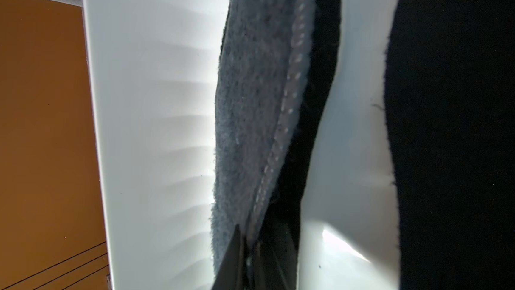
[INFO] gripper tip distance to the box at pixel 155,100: 9.4 cm
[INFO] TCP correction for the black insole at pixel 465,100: 6.1 cm right / 6.7 cm up
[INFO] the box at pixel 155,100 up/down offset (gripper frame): 4.1 cm up
